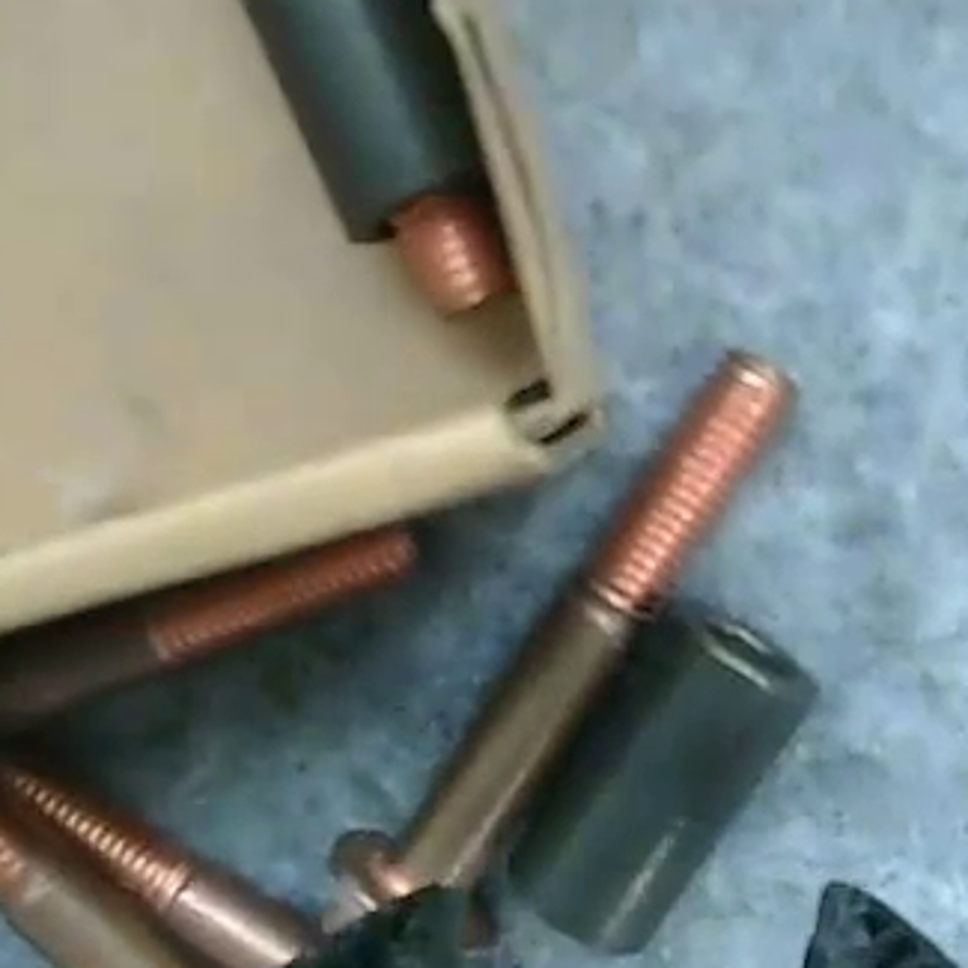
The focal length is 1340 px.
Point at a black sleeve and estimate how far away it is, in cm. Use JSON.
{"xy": [665, 769], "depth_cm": 13.4}
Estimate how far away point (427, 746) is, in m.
0.152
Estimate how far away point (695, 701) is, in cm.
13.2
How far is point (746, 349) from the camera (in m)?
0.137
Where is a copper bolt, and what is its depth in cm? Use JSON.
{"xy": [573, 641], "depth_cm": 13.8}
